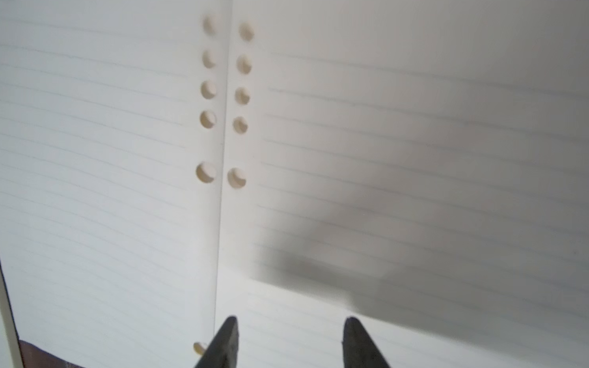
**Question:** Report the depth value at the surface at (265, 308).
[1] 19.5 cm
[2] 32.1 cm
[3] 11.9 cm
**Answer:** 3

**Question:** From the camera's point of view, how much farther is the surface at (122, 334) than the surface at (583, 211)?
[1] 4.4 cm
[2] 7.4 cm
**Answer:** 2

**Question:** What's the length of the vector from the surface at (103, 174) to the surface at (340, 265)?
[1] 11.1 cm
[2] 17.6 cm
[3] 27.7 cm
[4] 43.8 cm
**Answer:** 1

**Question:** What depth does the camera see the surface at (103, 174) at?
[1] 24.5 cm
[2] 2.9 cm
[3] 12.0 cm
[4] 5.8 cm
**Answer:** 3

**Question:** The surface at (583, 211) from the surface at (265, 308), distance?
[1] 5.6 cm
[2] 11.3 cm
**Answer:** 2

**Question:** How far off is the surface at (301, 117) from the surface at (192, 184)?
[1] 5.3 cm
[2] 47.3 cm
[3] 11.0 cm
[4] 22.8 cm
**Answer:** 1

